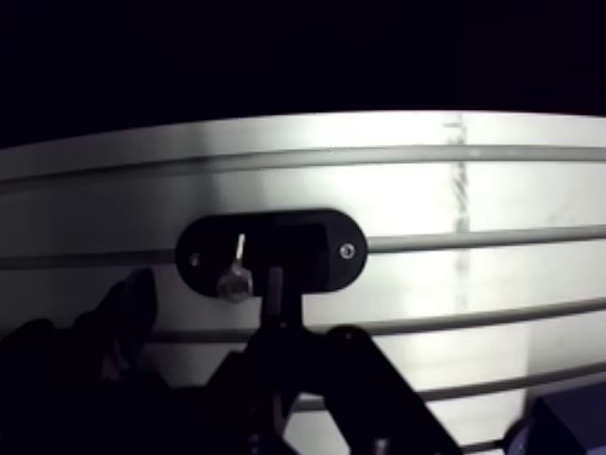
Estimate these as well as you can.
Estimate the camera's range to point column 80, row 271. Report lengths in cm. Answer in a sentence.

From the viewpoint of this photo, point column 80, row 271 is 25.9 centimetres away.

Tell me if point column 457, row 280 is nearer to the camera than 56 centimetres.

yes

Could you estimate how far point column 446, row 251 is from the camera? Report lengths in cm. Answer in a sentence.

The z-distance from the camera to point column 446, row 251 is 25.8 centimetres.

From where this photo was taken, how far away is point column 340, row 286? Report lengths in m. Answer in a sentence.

In camera coordinates, point column 340, row 286 has a depth of 0.251 metres.

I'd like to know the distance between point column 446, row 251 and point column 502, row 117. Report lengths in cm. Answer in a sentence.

The direct distance between point column 446, row 251 and point column 502, row 117 works out to 8.5 centimetres.

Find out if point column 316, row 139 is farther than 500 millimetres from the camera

no

